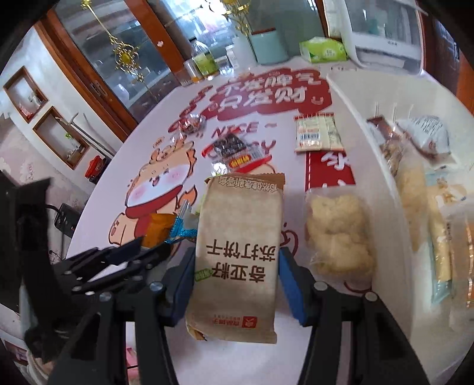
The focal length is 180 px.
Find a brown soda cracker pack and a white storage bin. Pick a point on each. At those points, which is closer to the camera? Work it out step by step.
Brown soda cracker pack: at (239, 251), depth ~ 11.2 cm
White storage bin: at (381, 166), depth ~ 8.9 cm
Compare the depths: 8.9 < 11.2
Answer: white storage bin
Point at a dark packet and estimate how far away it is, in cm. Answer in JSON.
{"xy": [230, 148], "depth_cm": 25.9}
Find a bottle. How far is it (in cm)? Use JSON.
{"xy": [202, 59], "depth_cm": 51.5}
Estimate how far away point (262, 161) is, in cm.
24.8
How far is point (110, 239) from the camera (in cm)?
29.5
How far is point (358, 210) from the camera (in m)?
0.135
